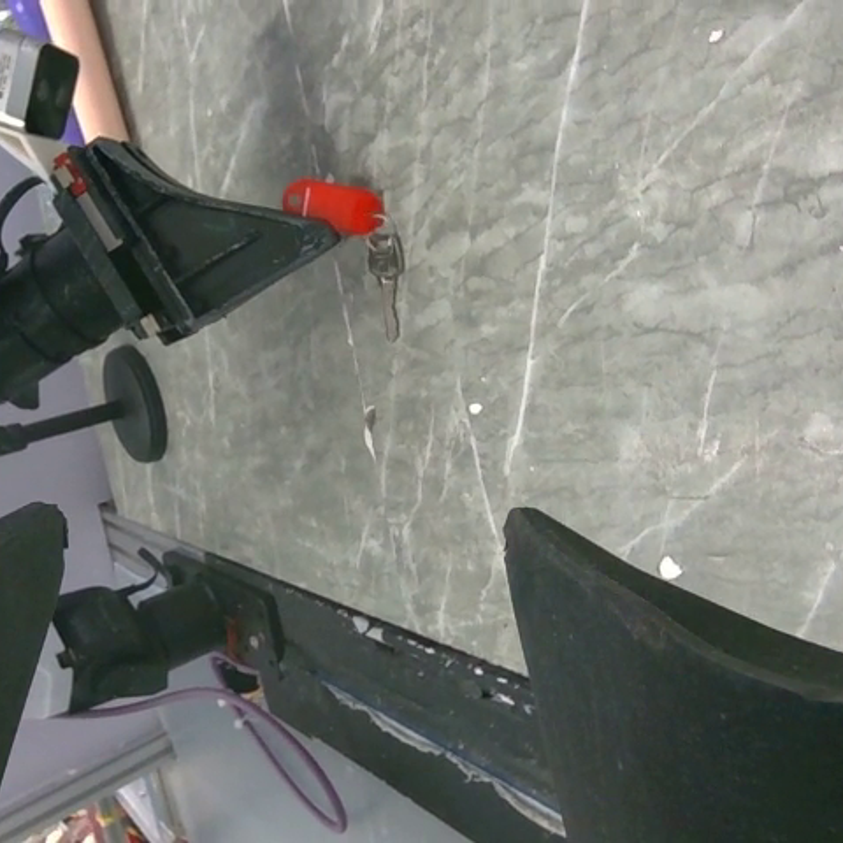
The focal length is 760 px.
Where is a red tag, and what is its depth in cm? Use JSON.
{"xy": [345, 206], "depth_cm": 36.4}
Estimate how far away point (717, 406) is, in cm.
25.5
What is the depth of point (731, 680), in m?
0.067
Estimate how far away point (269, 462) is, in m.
0.529
